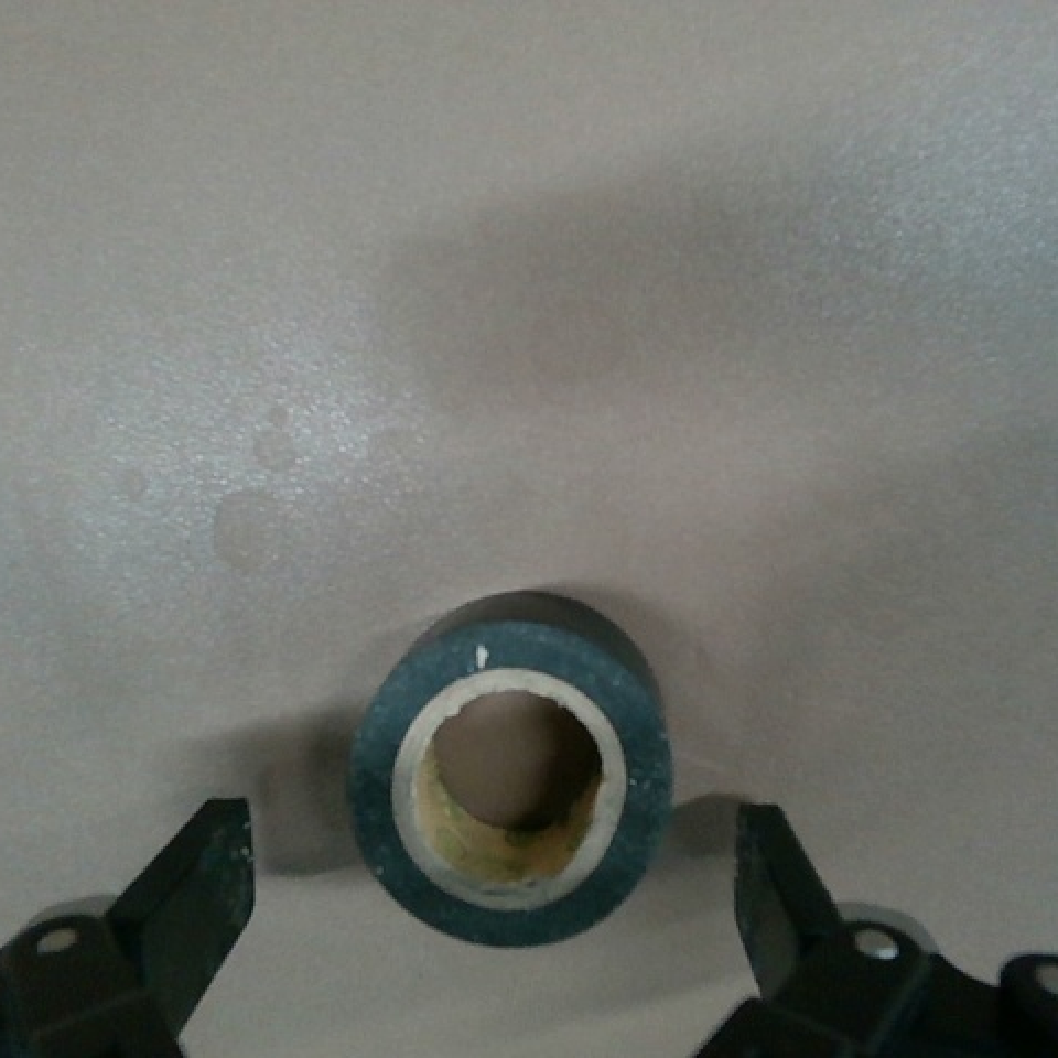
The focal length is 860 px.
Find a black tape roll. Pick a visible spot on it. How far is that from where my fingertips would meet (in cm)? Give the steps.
Where the fingertips would meet: at (493, 861), depth ≈ 16.4 cm
Black tape roll: at (483, 882), depth ≈ 13.4 cm
Forward = object depth - fingertip depth = 13.4 - 16.4 = -3.0 cm
Right of the fingertips ≈ 0.0 cm
Down from the fingertips ≈ -0.8 cm
Distance = √(forward² + right² + down²) = √((-3.0)² + 0.0² + (-0.8)²) = 3.1 cm
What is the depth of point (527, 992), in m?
0.16
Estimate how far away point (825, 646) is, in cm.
14.1
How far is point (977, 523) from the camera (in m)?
0.14
